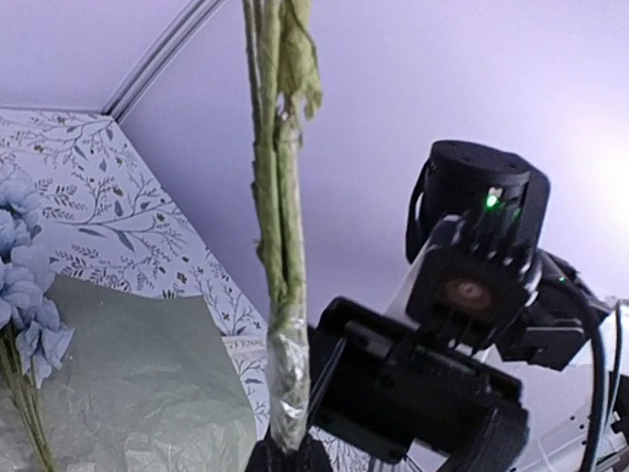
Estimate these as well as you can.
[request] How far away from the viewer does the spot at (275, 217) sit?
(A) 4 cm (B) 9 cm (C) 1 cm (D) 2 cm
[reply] (B) 9 cm
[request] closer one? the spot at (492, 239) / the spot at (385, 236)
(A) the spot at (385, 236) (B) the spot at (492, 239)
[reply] (B) the spot at (492, 239)
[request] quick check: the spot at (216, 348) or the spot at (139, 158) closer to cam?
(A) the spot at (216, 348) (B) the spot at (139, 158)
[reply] (A) the spot at (216, 348)
